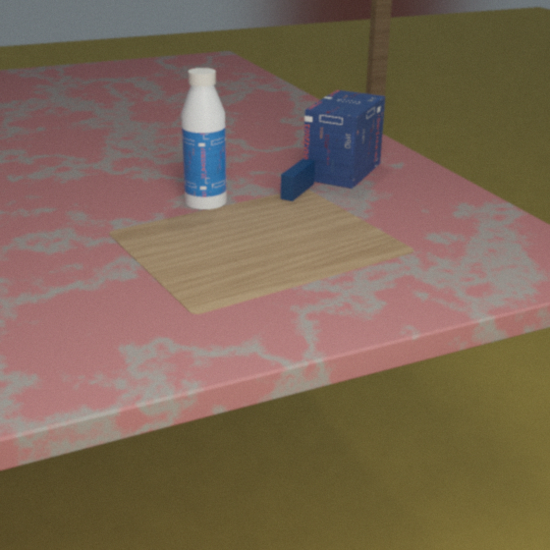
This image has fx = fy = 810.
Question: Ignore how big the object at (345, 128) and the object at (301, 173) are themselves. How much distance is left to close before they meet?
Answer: Approximately 0.010 m

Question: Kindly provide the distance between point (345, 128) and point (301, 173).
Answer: Approximately 0.078 m

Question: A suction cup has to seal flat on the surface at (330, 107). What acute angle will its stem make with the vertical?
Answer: Approximately 1°

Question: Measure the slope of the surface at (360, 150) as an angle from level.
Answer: Approximately 90°

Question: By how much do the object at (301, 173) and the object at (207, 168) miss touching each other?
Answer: Approximately 0.065 m

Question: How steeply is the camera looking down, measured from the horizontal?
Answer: Approximately 27°

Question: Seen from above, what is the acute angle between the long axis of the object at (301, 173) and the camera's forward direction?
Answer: Approximately 25°

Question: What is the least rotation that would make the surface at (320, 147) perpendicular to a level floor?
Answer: Approximately 0°

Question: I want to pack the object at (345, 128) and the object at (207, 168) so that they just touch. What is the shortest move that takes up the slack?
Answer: Approximately 0.116 m

